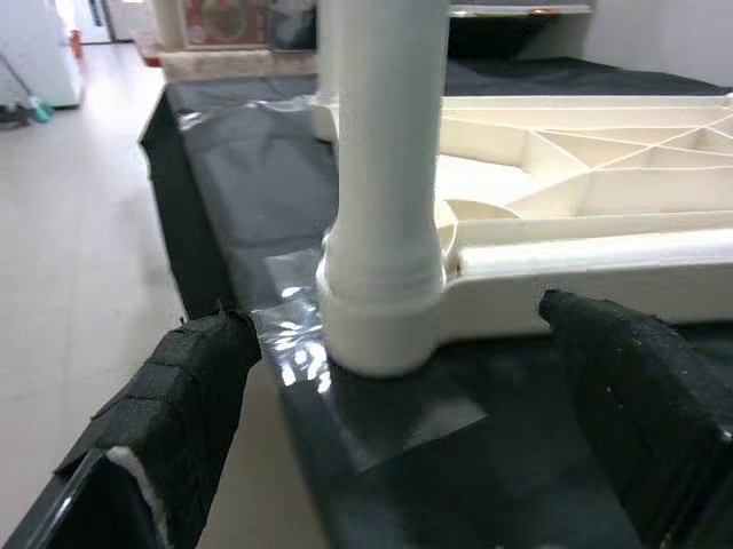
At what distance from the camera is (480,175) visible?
1.223ft

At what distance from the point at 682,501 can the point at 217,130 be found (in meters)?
0.519

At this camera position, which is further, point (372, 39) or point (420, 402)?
point (420, 402)

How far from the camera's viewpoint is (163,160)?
0.785 metres

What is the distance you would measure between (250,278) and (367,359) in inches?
4.11

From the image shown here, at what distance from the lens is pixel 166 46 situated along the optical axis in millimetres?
1039

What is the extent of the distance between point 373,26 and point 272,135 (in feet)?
1.231

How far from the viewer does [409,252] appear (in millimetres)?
177

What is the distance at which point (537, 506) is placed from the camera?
0.150 metres

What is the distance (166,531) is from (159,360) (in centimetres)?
2.4

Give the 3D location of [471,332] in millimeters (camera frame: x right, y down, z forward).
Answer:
(47, 28, 213)

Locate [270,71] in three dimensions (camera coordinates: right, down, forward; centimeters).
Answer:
(-22.4, -46.2, 108.7)

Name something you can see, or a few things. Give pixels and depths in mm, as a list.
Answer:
- corner socket [384, 319]: 185 mm

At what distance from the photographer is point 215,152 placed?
450 millimetres

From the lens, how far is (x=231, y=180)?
1.287 ft

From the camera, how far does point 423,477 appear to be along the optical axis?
0.159 m

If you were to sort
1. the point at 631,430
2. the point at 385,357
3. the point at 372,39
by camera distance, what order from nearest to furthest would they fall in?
1. the point at 631,430
2. the point at 372,39
3. the point at 385,357
